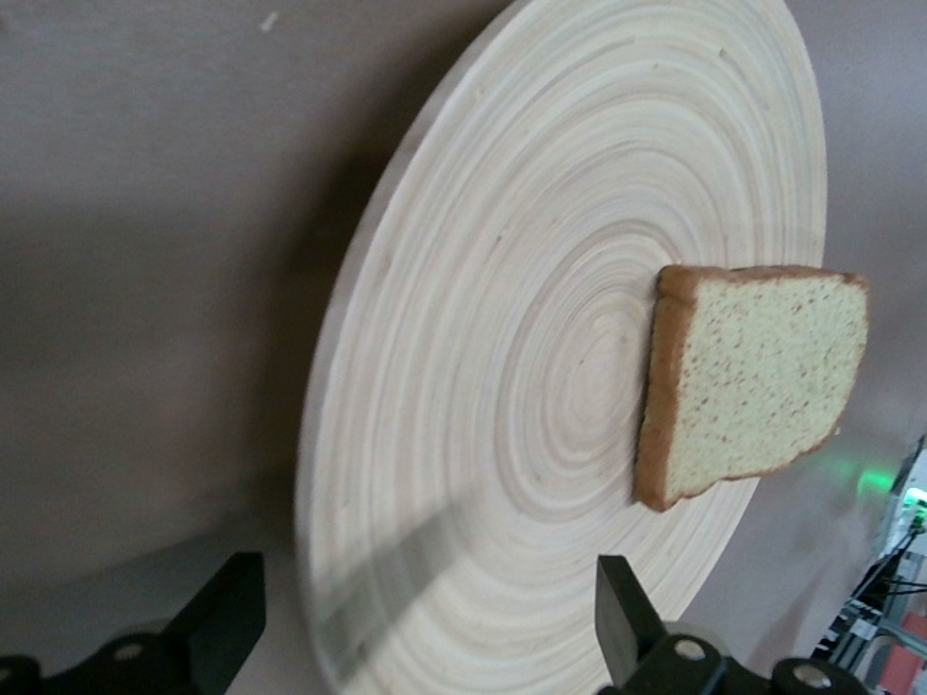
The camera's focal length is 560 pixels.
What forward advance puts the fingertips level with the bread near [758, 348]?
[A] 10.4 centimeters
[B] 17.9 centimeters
[A] 10.4 centimeters
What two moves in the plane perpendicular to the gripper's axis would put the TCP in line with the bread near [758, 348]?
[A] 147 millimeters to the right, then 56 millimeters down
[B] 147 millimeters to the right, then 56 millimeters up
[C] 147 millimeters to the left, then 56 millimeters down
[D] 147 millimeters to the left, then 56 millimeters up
[B] 147 millimeters to the right, then 56 millimeters up
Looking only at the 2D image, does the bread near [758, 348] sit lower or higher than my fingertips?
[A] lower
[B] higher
[B] higher
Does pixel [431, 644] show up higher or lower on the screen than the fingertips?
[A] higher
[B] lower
[B] lower
